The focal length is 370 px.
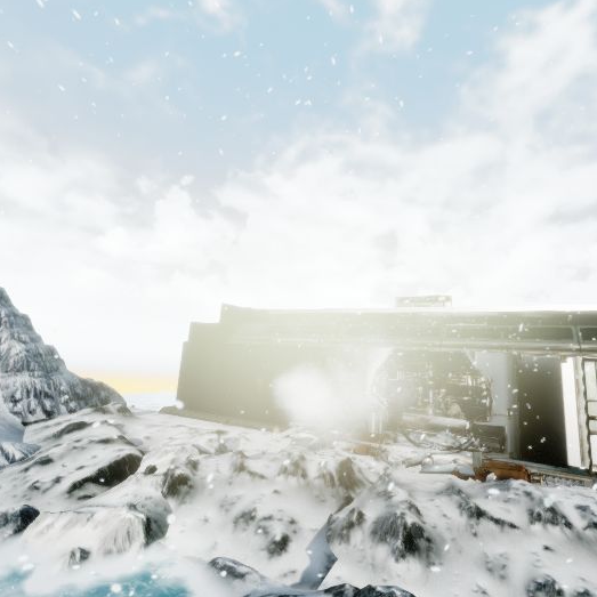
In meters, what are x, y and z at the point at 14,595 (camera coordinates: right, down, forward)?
(-4.16, 4.40, 5.85)

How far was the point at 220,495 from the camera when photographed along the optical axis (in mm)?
7851

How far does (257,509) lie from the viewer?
23.4 feet

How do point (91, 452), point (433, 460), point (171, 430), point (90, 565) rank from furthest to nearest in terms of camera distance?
point (171, 430)
point (91, 452)
point (433, 460)
point (90, 565)

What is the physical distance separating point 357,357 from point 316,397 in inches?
82.9

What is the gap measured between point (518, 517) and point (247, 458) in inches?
226

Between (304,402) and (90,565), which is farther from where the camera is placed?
(304,402)

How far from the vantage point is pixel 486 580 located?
17.6ft

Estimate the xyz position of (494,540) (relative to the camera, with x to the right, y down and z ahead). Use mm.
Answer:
(3269, 4020, 5928)

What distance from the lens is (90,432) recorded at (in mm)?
11433

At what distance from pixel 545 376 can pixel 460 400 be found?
29.9 feet

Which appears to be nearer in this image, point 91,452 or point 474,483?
point 474,483

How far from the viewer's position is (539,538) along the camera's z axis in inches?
232

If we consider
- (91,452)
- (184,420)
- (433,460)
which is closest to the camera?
(433,460)

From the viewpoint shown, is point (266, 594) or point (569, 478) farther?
point (569, 478)

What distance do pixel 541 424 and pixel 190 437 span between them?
9.77 m

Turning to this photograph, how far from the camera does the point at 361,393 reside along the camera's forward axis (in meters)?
11.5

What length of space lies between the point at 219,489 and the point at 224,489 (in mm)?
103

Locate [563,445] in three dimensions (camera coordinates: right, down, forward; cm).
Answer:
(674, 376, 889)

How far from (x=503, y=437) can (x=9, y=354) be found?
16.6 metres

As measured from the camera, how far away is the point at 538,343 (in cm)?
990

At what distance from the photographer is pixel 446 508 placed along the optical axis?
6617 mm

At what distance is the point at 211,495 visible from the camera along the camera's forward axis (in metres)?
7.90
